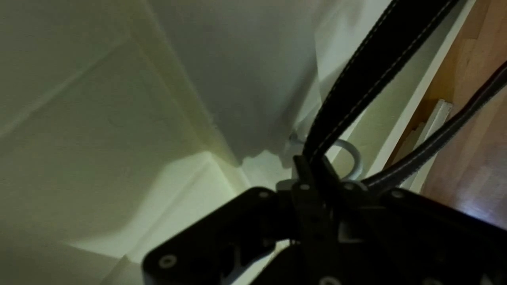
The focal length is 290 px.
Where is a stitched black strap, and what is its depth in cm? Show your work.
Location: (410, 18)
Opposite edges: (353, 55), (386, 83)
Size in pixels = √((386 − 353)² + (83 − 55)²) = 43 px
Real size ≈ 2.1 cm
Depth = focal length × real size / size in pixels = 290 × 2.1 / 43 = 14.2 cm
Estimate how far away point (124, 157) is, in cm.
13.0
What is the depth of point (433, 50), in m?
0.440
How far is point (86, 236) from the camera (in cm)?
13.1
